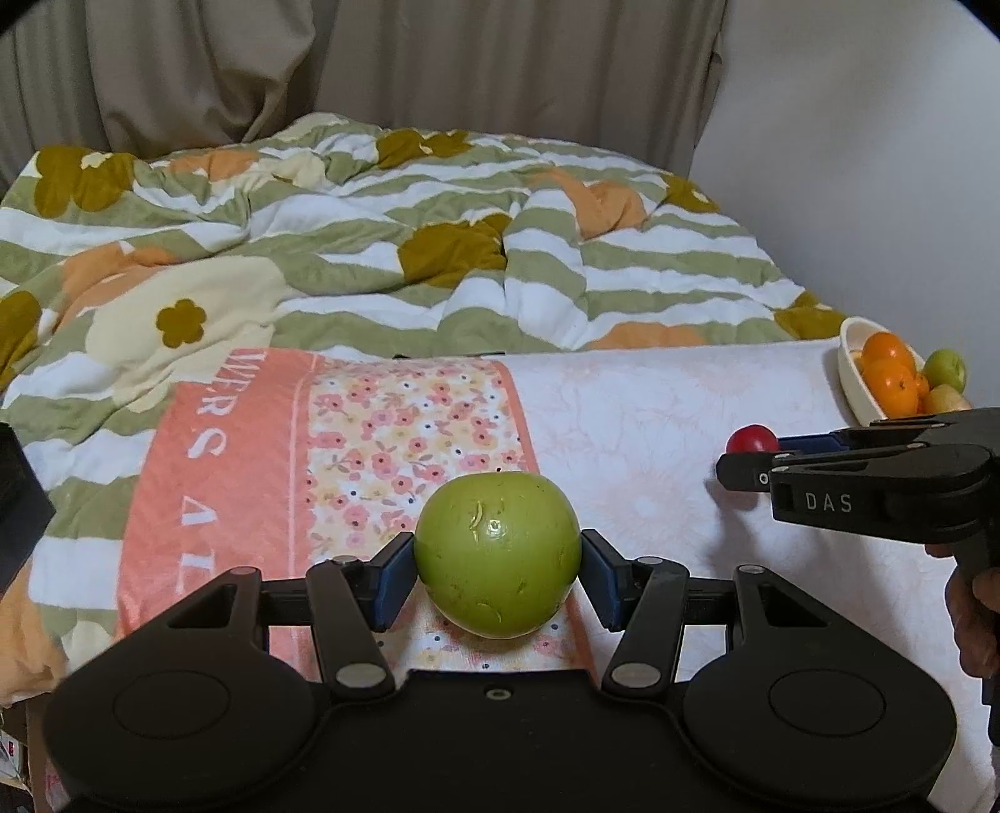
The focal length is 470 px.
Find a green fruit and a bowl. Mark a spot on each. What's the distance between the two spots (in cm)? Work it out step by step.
Green fruit: at (498, 537), depth ≈ 12.6 cm
Bowl: at (855, 328), depth ≈ 33.0 cm
Gap in the image plane ≈ 35.1 cm
Depth gap = 33.0 − 12.6 = 20.4 cm
Distance = √(gap in the image plane² + depth gap²) = √(35.1² + 20.4²) = 40.6 cm
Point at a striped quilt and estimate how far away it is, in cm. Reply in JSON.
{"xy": [338, 238], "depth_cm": 61.1}
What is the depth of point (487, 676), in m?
0.064
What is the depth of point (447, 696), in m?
0.059
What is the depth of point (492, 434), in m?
0.232
